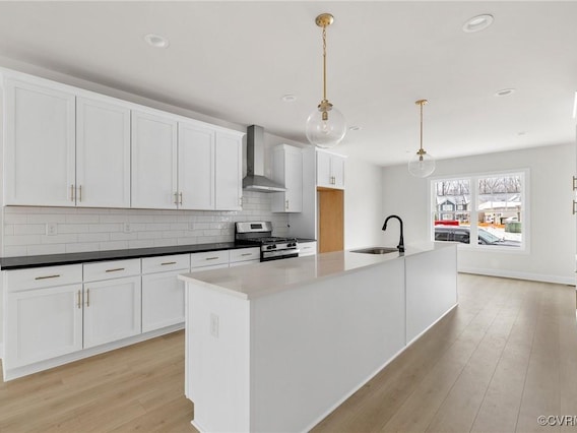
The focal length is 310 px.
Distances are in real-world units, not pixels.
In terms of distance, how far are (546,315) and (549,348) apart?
1.28 m

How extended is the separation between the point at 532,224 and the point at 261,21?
22.1 feet

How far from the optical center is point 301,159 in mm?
5428

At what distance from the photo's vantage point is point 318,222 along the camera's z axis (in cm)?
640

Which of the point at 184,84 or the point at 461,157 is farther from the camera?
the point at 461,157

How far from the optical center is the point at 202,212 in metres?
4.21

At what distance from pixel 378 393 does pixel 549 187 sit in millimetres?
6167

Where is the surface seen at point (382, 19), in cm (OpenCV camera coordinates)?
(66, -140, 221)

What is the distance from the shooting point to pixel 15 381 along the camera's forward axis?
7.55 feet

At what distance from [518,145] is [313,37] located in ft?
18.5

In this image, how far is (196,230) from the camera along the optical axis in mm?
4142

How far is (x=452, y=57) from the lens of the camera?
2.74 meters

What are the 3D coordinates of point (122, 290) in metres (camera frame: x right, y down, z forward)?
(-1.60, 0.71, 2.87)

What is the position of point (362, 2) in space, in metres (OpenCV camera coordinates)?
(0.48, -1.40, 2.03)

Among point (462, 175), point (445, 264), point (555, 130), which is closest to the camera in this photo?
point (445, 264)

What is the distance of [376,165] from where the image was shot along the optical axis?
8.17m

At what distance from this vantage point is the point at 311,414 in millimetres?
1863

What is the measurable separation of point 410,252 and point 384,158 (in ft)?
14.9

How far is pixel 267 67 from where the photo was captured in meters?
2.88

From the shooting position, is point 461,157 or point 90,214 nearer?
point 90,214

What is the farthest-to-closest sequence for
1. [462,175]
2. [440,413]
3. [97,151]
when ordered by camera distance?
[462,175] > [97,151] > [440,413]

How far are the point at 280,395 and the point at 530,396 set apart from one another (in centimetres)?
188

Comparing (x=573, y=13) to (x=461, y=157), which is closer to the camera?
(x=573, y=13)
